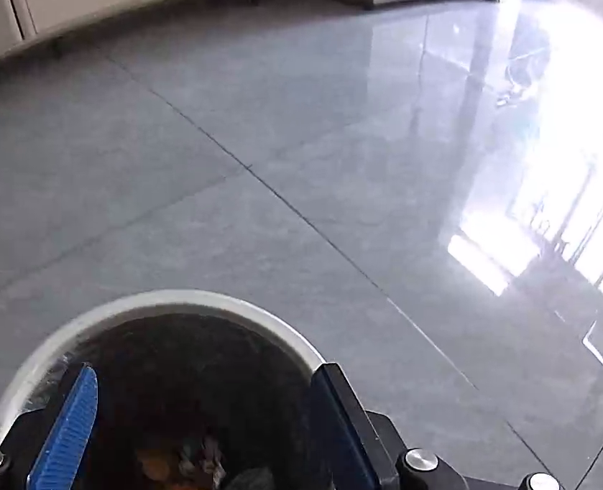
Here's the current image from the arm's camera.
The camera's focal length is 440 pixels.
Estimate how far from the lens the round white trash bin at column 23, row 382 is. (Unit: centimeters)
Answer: roughly 25.7 cm
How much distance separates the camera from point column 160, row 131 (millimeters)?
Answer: roughly 928 mm
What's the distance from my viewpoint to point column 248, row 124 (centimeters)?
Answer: roughly 95.3 cm
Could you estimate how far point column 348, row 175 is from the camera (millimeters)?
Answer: roughly 846 mm
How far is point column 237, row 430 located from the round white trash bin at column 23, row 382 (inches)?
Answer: roughly 7.6 in
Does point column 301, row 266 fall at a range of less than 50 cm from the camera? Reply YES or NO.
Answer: NO
